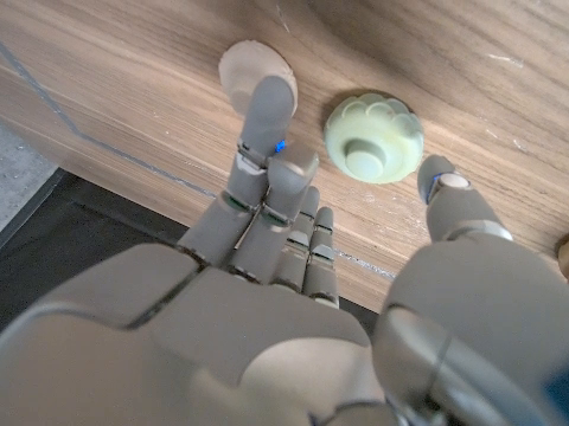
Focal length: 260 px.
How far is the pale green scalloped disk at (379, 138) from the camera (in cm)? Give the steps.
Physical size ≈ 5.9 cm
Opposite edges: (324, 138), (423, 138)
Size in pixels = 423 − 324 = 99 px
Depth = focal length × physical size / size in pixels = 260 × 5.9 / 99 = 15.5 cm
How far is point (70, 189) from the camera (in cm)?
60.3
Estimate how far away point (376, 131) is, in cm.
15.2
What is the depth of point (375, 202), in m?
0.245
